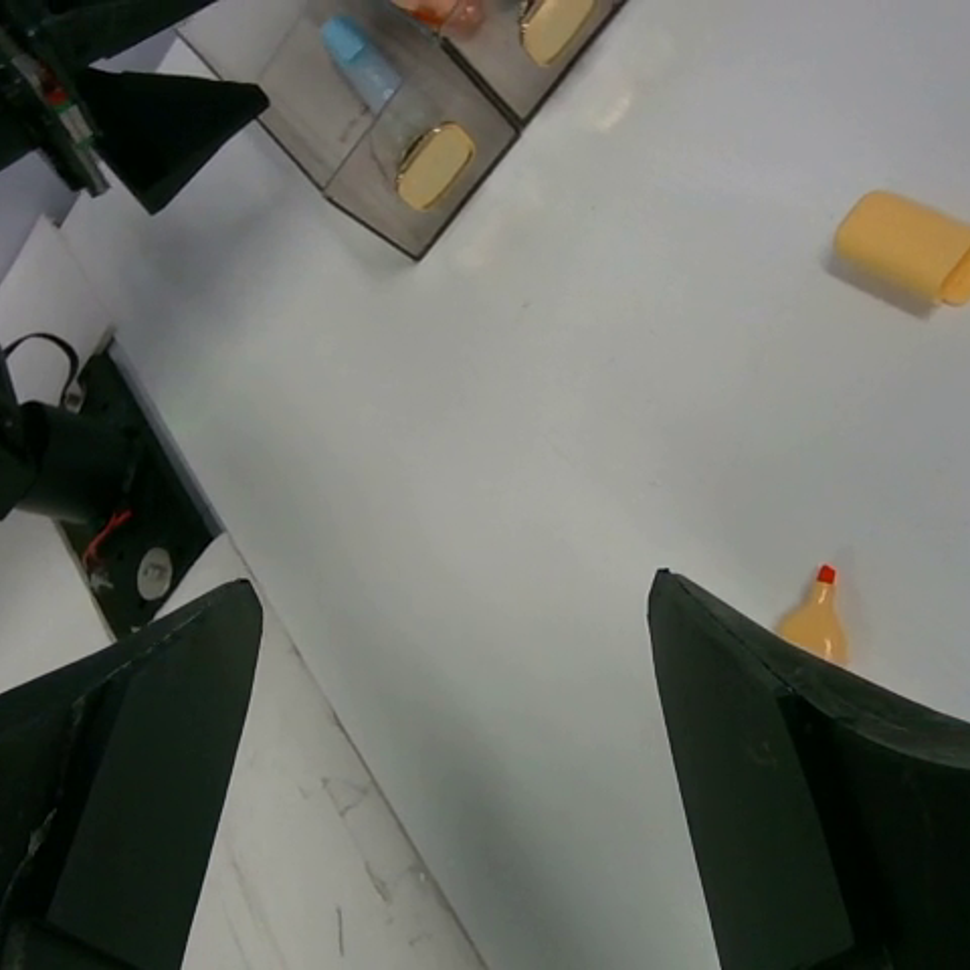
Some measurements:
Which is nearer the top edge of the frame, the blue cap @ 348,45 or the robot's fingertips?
the blue cap @ 348,45
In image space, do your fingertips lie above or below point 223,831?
above
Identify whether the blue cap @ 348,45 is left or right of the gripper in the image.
left
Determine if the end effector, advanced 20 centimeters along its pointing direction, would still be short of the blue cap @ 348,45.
yes
